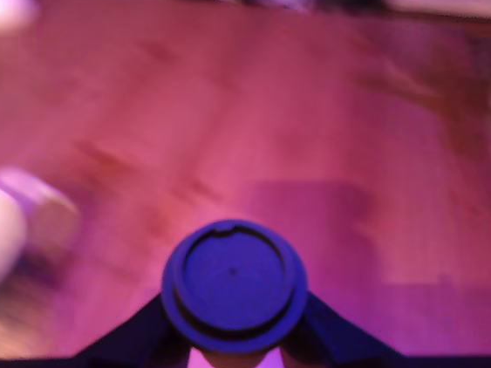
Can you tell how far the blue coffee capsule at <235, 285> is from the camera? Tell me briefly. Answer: The camera sees the blue coffee capsule at <235, 285> at a depth of 88 mm.
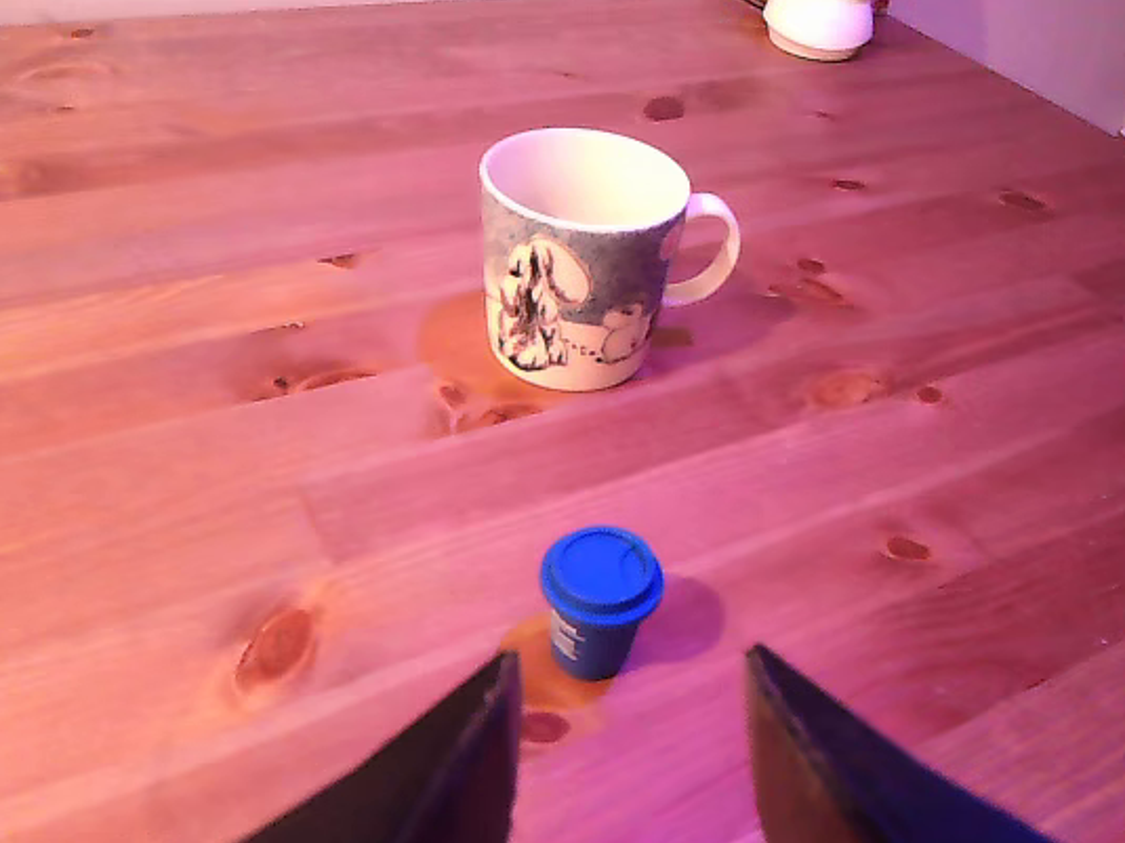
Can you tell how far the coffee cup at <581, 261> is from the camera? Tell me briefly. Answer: The camera sees the coffee cup at <581, 261> at a depth of 354 mm.
